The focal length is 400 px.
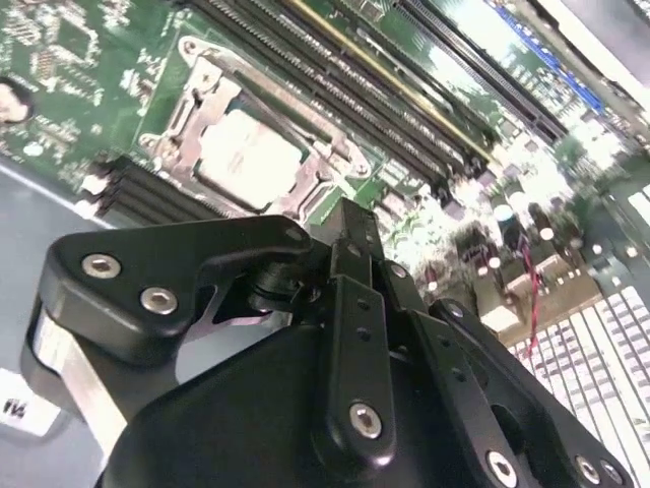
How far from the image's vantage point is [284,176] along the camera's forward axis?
0.201m

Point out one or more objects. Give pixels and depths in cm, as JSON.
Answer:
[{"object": "cpu", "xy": [249, 157], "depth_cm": 19.5}]

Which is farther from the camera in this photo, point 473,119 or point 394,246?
point 394,246

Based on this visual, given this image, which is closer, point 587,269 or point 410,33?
point 410,33

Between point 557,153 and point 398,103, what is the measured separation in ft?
0.252

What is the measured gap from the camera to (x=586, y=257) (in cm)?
20.0

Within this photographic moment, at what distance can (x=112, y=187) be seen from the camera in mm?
217

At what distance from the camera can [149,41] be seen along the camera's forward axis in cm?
17.4

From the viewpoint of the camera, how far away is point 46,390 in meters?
0.080

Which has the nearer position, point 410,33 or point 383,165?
point 410,33

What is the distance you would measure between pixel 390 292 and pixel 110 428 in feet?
0.242

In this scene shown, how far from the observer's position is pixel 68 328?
0.226 feet

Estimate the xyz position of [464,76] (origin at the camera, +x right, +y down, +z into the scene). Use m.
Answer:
(0.059, -0.069, 0.166)

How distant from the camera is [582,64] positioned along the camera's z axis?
0.094m

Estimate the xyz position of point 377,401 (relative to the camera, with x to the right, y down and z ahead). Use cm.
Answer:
(0.9, 2.7, 6.7)

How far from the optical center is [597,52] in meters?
0.093

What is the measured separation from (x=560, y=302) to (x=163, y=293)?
19.8 centimetres

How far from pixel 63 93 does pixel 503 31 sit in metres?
0.202
